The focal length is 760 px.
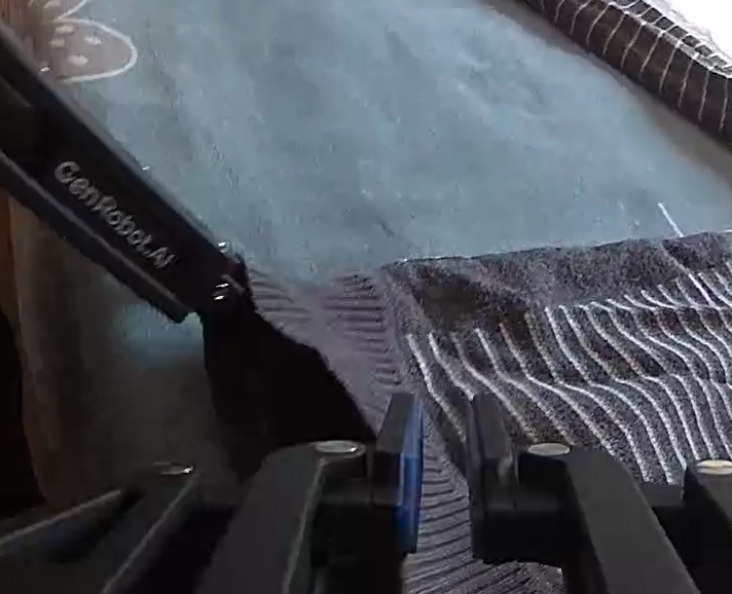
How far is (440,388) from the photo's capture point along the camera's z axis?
246 mm

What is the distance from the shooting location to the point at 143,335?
0.785ft

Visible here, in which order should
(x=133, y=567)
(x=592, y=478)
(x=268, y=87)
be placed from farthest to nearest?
1. (x=268, y=87)
2. (x=592, y=478)
3. (x=133, y=567)

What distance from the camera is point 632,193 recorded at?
14.55 inches

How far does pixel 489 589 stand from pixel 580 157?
0.822ft

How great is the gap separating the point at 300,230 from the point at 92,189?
0.151 m

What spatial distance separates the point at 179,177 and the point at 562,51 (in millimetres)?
293

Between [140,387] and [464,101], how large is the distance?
0.240 m

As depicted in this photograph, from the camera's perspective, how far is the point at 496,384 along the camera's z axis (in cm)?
25.2

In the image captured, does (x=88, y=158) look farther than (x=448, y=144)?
No

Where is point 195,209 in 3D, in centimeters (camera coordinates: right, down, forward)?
(-6.5, -3.2, 28.4)

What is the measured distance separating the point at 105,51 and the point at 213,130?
0.252ft

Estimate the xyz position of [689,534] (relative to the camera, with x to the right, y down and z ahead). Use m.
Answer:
(0.038, 0.029, 0.083)

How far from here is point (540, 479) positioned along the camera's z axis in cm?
10.1

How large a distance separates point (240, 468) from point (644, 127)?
0.326 meters

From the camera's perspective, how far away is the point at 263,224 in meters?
0.289

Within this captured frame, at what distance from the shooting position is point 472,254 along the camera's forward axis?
307 mm

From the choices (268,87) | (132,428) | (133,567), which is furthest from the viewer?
(268,87)

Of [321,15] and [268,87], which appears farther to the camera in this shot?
[321,15]

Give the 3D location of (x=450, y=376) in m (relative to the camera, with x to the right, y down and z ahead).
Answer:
(0.028, 0.026, 0.250)

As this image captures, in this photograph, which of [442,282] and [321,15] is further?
[321,15]

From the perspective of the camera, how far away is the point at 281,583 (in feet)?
0.220

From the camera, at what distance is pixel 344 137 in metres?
0.341
